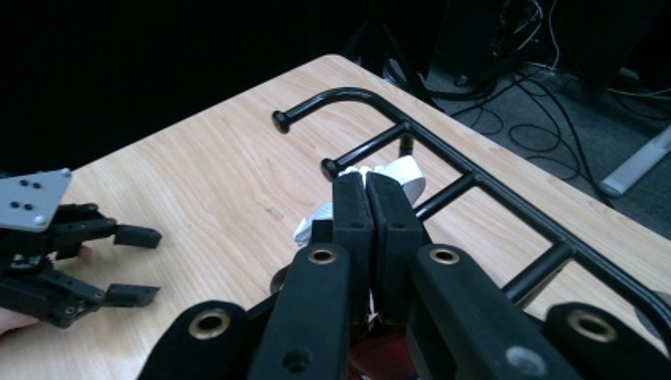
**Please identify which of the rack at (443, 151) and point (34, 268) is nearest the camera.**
The rack at (443, 151), it seems.

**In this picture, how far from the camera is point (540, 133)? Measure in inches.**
It's roughly 54.3 in from the lens.

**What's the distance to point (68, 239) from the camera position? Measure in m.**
I'd say 0.302 m.

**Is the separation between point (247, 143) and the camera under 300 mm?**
nope

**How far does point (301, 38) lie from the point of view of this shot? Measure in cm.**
About 126.1 cm from the camera.

